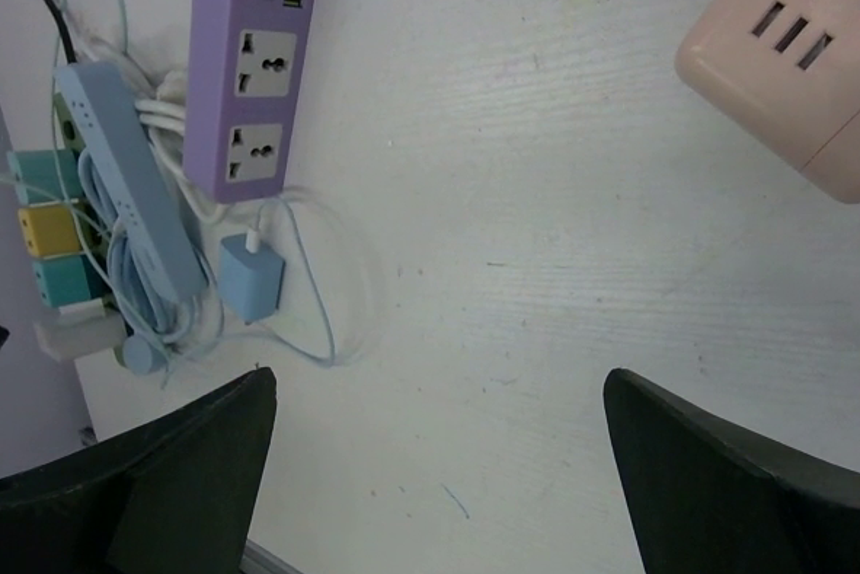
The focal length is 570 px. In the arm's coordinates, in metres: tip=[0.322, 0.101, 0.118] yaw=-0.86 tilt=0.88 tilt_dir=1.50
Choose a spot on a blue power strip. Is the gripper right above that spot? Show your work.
Blue power strip: at (99, 98)
Where the gripper would land: (618, 294)
Error right in the picture ≈ -0.322 m
Error up in the picture ≈ 0.082 m
Picture right, in the arm's axes = (cos(yaw), sin(yaw)) = (cos(-0.86), sin(-0.86)) = (0.652, -0.758)
Picture up, in the arm's axes = (-sin(yaw), cos(yaw)) = (0.758, 0.652)
Move = error right × picture right + error up × picture up = -0.322 × (0.652, -0.758) + 0.082 × (0.758, 0.652) = (-0.148, 0.298) m
Target = tip + move = (0.322, 0.101) + (-0.148, 0.298) = (0.174, 0.399) m
Length of the move = √((-0.148)² + 0.298²) = 0.333 m
Lined up (within 0.02 m)? 0.333 ≥ 0.02, so no
